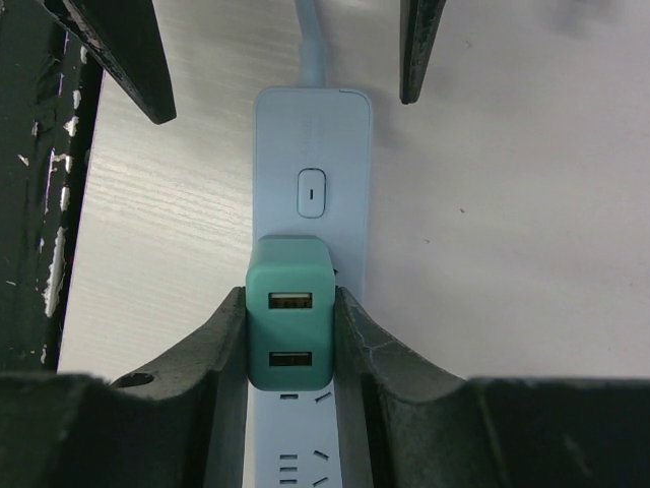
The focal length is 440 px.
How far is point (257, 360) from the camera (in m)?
0.127
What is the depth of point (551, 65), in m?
0.183
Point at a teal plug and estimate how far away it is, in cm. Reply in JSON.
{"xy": [290, 271], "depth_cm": 12.4}
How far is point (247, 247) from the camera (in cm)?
20.8
